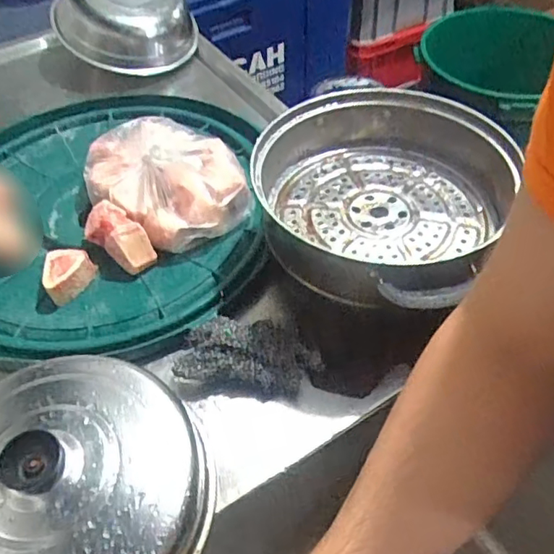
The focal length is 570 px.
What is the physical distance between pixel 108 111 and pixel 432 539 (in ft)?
2.31

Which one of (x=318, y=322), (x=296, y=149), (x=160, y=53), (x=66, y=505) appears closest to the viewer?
(x=66, y=505)

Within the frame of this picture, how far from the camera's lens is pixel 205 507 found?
0.46 meters

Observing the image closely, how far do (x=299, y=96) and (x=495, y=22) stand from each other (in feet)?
1.99

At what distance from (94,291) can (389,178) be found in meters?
0.34

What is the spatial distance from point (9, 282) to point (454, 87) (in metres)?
1.41

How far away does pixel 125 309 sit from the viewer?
583 millimetres

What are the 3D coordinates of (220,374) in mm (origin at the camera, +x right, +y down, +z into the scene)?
(-52, 89, 520)

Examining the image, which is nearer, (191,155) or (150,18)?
(191,155)

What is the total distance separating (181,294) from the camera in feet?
1.94

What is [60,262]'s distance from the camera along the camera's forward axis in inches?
23.67

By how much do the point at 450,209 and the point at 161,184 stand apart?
31.2 centimetres

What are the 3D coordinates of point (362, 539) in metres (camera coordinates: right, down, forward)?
(0.051, 0.155, 0.337)

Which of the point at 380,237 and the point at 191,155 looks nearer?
the point at 380,237

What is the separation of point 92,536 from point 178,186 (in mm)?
369

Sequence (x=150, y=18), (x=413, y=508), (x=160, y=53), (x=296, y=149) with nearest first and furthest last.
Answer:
(x=413, y=508) < (x=296, y=149) < (x=160, y=53) < (x=150, y=18)

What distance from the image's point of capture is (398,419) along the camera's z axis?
14.03 inches

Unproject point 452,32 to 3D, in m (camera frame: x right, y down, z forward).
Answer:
(0.489, -0.681, 1.591)

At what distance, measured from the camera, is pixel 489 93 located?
5.409 ft

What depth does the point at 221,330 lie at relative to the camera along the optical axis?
1.733ft

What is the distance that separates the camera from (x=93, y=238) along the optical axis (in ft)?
2.02

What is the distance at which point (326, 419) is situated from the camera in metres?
0.52

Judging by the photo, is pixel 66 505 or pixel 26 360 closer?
pixel 66 505
